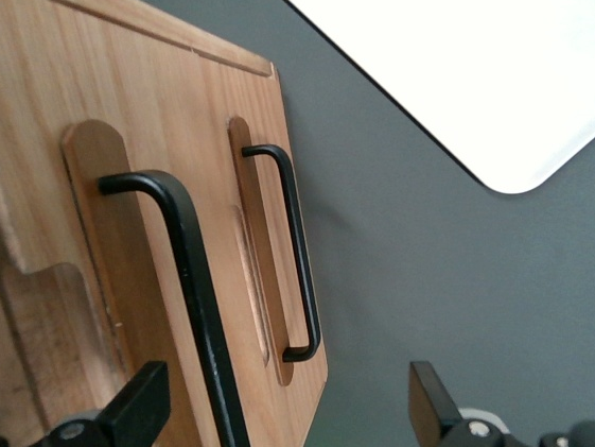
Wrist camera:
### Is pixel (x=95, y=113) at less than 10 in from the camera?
yes

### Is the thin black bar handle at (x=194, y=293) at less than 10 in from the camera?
yes

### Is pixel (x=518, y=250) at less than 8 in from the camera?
no

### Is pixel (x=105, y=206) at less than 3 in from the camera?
no

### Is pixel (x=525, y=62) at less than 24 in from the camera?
yes

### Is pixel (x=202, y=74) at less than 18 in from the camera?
yes

